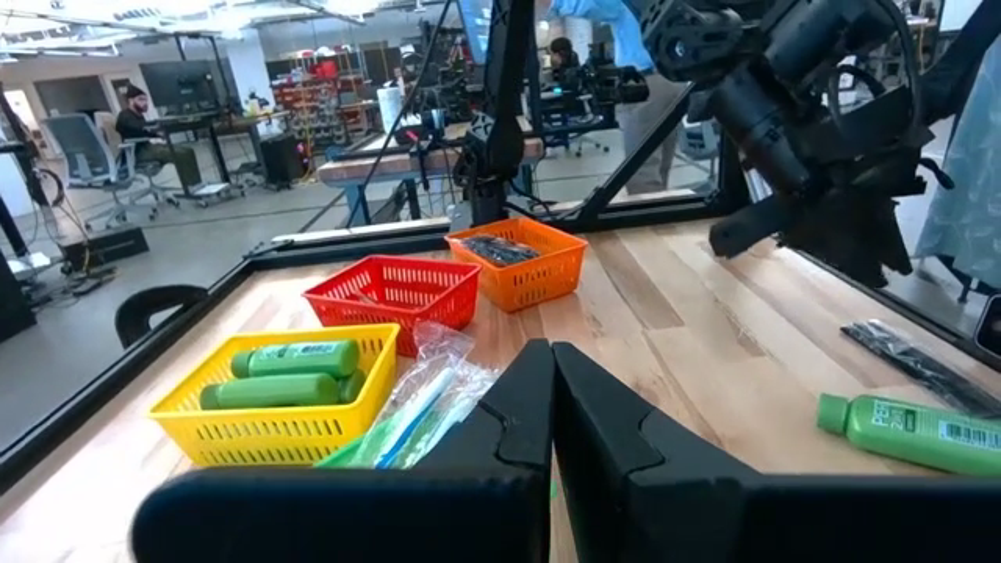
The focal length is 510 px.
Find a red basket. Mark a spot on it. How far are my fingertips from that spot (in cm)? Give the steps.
Where the fingertips would meet: at (550, 374), depth ≈ 11.0 cm
Red basket: at (415, 288), depth ≈ 56.2 cm
Forward = object depth - fingertip depth = 56.2 - 11.0 = 45.2 cm
Right of the fingertips ≈ -10.8 cm
Down from the fingertips ≈ -1.6 cm
Distance = √(forward² + right² + down²) = √(45.2² + (-10.8)² + (-1.6)²) = 46.5 cm
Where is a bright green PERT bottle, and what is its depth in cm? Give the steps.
Position in the image: (936, 438)
Edge pixels: (904, 459), (917, 406)
Span in the image = √((917 - 904)² + (459 - 406)²) = 55 px
Actual span ≈ 3.2 cm
Distance from the camera = focal length × actual span / span in the image = 510 × 3.2 / 55 = 29.7 cm
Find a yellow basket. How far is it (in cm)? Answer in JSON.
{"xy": [293, 435], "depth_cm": 33.8}
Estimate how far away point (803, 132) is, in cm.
37.7
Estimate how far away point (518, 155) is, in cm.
70.8
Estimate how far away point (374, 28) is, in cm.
417.5
